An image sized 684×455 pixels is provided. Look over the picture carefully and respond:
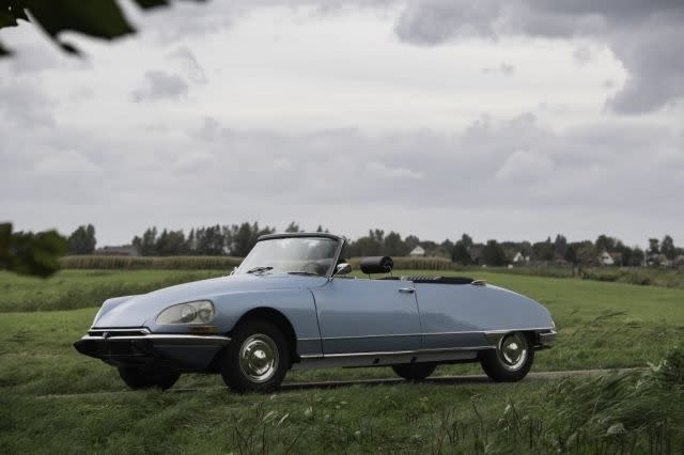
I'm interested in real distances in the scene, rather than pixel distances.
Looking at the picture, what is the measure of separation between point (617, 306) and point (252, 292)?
2475cm

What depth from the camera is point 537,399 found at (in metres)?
8.72

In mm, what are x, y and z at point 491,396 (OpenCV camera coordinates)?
(1414, 1607, 9438)

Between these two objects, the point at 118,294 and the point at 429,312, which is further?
the point at 118,294

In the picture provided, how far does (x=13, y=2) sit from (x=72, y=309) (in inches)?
1190

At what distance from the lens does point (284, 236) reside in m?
11.3

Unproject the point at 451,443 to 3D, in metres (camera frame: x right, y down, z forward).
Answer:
(0.69, 1.36, 6.27)

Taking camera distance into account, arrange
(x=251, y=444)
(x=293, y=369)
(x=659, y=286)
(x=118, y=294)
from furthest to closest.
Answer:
(x=659, y=286)
(x=118, y=294)
(x=293, y=369)
(x=251, y=444)

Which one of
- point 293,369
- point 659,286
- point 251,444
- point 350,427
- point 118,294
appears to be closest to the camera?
point 251,444

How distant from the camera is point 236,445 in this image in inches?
278

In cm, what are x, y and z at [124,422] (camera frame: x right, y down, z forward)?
(-181, 162, 827)

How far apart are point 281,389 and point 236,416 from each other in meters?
2.67

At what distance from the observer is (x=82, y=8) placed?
114cm

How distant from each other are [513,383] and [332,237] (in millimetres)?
2573

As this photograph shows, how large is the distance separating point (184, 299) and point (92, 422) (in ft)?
5.70

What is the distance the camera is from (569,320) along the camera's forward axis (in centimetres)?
2272

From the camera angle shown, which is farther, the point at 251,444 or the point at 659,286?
the point at 659,286

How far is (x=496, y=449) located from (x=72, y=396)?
5.44 metres

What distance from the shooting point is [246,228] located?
7119 centimetres

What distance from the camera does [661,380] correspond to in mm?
8281

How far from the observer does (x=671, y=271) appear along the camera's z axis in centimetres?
5825

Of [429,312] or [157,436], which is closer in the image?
[157,436]

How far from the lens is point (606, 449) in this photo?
603 centimetres
